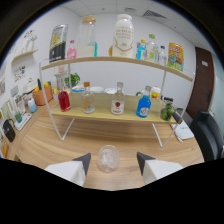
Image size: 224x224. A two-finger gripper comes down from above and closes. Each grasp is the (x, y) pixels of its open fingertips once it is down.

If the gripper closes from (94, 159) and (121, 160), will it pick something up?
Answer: Yes

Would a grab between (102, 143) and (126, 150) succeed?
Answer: No

